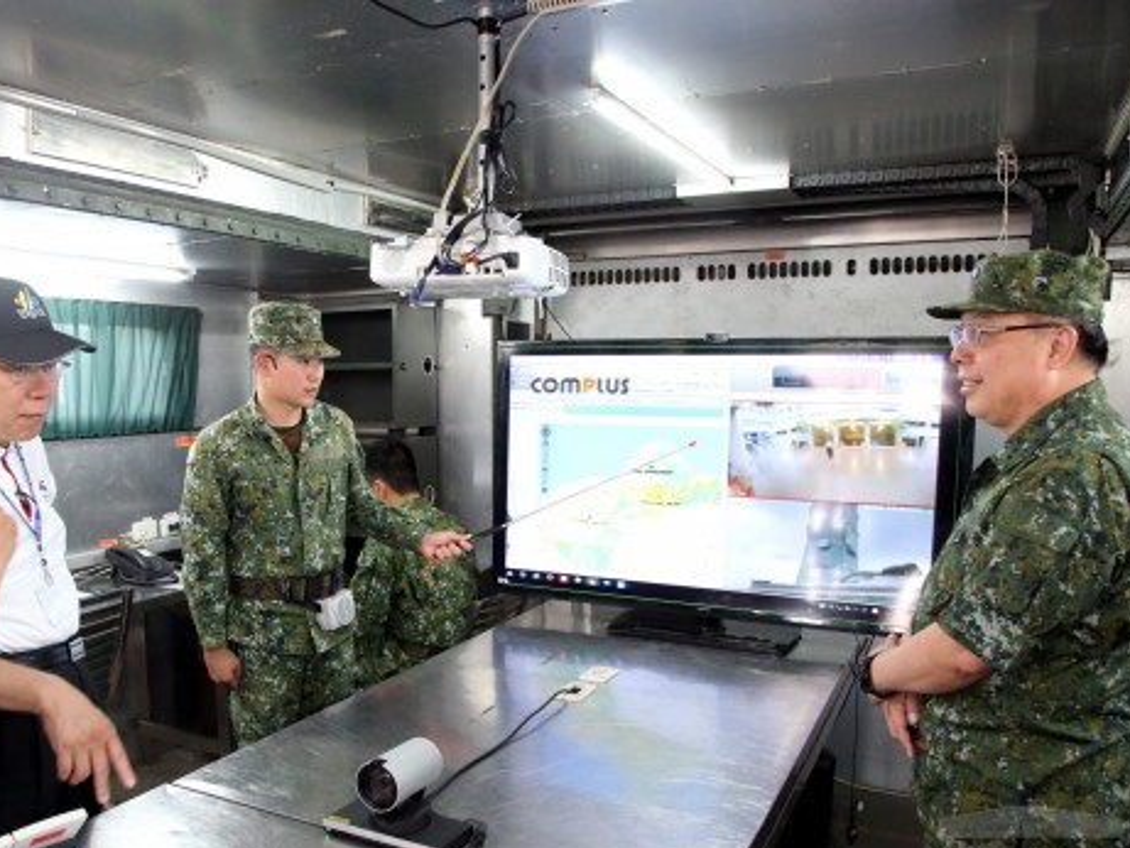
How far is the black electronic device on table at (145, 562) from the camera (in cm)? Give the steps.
Edge pixels: (104, 557), (177, 576)
Physical span ≈ 28.6 cm
Span in pixels = √((177 − 104)² + (576 − 557)²) = 75 px
Focal length ≈ 960 px
Depth = focal length × physical span / span in pixels = 960 × 28.6 / 75 = 366.1 cm
